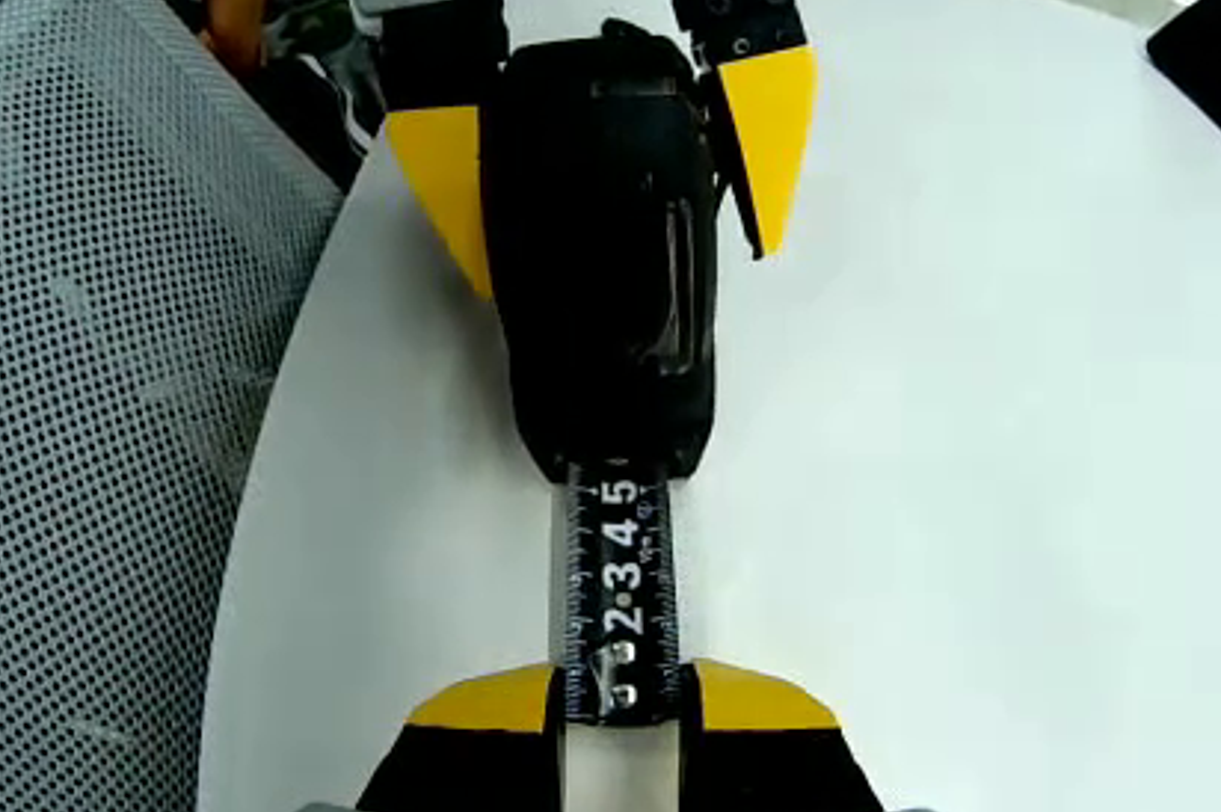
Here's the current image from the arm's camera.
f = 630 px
required jaw opening for the tape measure = 0.02m.
depth at the tape measure = 0.13m.
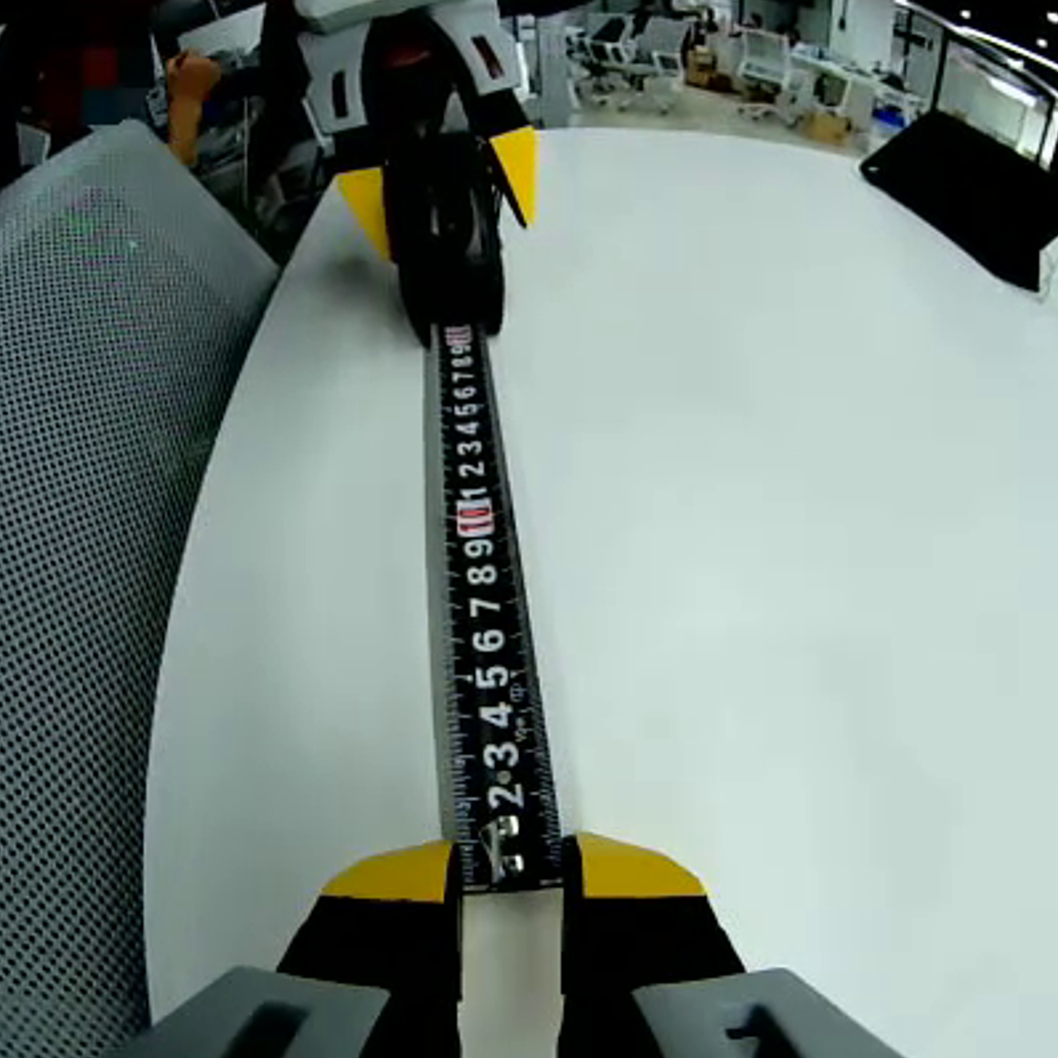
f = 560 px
depth at the tape measure = 0.11m.
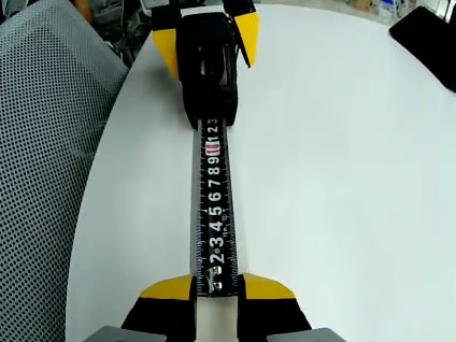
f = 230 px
depth at the tape measure = 0.13m.
